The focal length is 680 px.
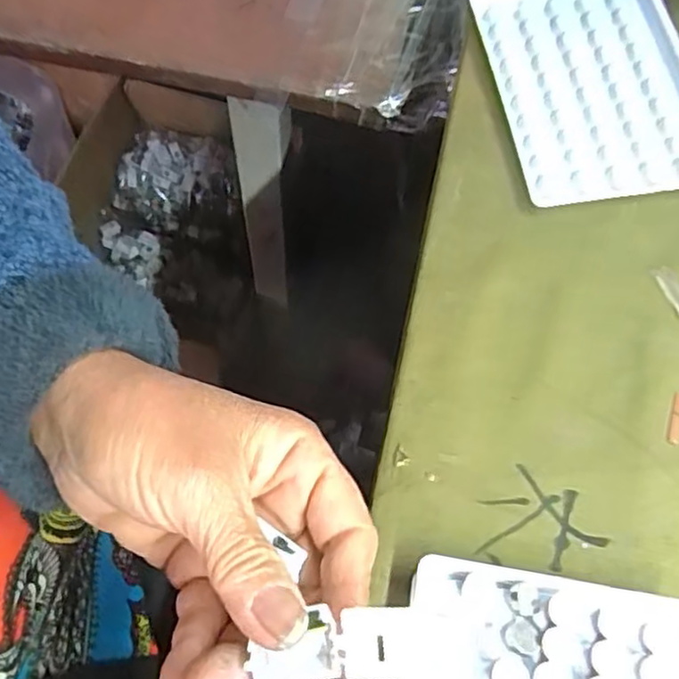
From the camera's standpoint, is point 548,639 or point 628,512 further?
point 628,512

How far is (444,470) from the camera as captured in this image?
10.55 inches

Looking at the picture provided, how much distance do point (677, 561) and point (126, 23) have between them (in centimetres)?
39.7

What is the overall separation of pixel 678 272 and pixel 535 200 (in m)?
0.068

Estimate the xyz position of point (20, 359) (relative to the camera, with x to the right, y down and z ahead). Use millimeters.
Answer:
(-106, 7, 216)

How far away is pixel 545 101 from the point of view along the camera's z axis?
1.106 ft

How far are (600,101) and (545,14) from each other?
0.057 m

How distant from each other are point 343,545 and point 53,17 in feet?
1.215

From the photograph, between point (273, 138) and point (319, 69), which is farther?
point (273, 138)

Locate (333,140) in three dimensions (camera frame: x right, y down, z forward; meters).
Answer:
(-0.009, -0.227, 0.774)

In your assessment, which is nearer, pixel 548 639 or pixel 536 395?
pixel 548 639

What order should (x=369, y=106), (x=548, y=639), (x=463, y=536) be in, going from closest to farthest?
1. (x=548, y=639)
2. (x=463, y=536)
3. (x=369, y=106)

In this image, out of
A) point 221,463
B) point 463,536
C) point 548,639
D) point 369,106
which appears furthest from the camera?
point 369,106

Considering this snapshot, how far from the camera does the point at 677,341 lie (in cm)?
29.2

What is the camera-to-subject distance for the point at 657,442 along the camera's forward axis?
27.5 cm

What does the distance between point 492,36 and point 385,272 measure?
566 mm

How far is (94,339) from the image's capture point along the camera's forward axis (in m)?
0.226

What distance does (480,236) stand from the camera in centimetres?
30.7

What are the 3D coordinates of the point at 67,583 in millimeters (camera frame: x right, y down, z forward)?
(-137, 122, 329)

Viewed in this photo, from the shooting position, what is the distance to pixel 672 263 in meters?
0.304

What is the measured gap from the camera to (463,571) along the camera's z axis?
24.2cm

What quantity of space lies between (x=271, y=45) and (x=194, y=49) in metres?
0.046

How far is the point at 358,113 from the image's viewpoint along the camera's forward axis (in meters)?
0.394
